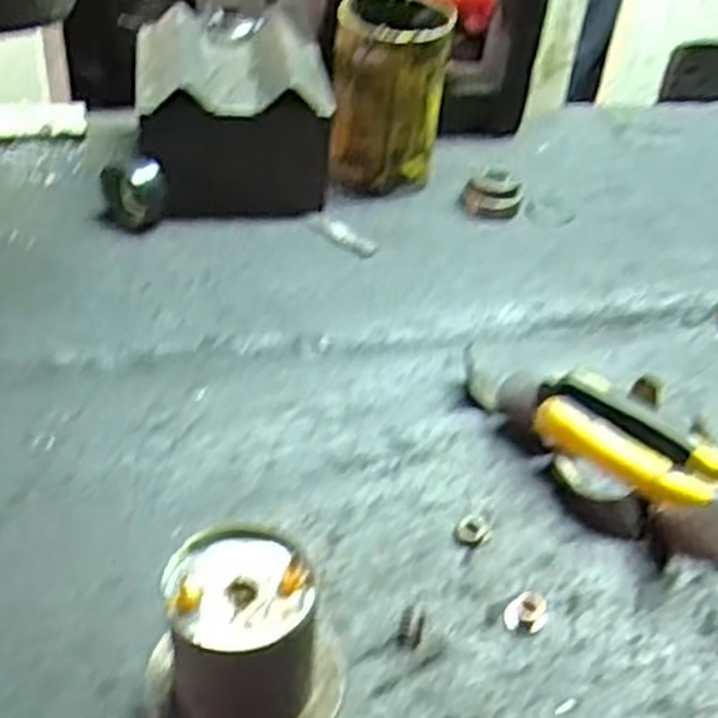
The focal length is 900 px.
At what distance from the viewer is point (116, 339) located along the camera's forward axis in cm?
49.7

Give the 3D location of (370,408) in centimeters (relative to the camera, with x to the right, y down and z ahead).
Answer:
(0.6, 2.6, 47.3)

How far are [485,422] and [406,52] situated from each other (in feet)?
0.82

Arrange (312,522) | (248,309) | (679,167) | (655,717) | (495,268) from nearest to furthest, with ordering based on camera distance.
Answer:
(655,717) < (312,522) < (248,309) < (495,268) < (679,167)

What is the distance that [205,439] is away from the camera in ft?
1.46

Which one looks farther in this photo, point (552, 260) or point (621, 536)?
point (552, 260)

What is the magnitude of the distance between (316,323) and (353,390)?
2.30 inches

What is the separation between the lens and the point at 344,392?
47.9 cm

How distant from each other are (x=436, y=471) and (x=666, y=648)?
13.0 cm

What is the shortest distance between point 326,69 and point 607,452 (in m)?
0.33

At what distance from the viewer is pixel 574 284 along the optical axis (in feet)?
1.91

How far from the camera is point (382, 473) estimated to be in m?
0.44

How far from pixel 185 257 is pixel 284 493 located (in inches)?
7.77

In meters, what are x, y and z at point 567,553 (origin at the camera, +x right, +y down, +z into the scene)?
(0.095, 0.089, 0.413)

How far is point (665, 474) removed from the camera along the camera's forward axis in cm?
41.1

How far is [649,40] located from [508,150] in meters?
0.28

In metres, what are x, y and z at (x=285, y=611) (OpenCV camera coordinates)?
(-0.024, 0.083, 0.290)

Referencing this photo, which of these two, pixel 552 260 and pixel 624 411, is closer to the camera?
pixel 624 411

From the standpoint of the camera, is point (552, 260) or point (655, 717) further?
point (552, 260)

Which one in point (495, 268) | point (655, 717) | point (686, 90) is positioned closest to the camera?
point (655, 717)

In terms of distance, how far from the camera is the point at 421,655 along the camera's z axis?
36.4 cm

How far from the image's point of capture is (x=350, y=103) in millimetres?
613

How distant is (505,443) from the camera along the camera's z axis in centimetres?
46.5
